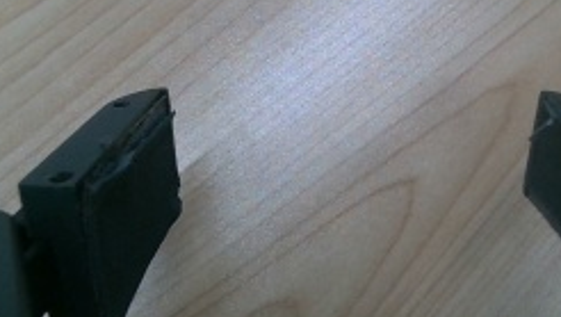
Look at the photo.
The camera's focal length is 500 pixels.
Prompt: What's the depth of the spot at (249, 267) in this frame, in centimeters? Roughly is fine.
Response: 12 cm

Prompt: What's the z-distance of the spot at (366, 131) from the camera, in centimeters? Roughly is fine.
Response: 12 cm

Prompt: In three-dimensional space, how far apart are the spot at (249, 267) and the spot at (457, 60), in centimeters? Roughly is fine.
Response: 8 cm

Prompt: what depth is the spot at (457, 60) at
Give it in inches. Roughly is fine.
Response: 5 in

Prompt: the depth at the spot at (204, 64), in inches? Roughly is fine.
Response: 5 in

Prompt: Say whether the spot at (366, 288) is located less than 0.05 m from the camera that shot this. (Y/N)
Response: N

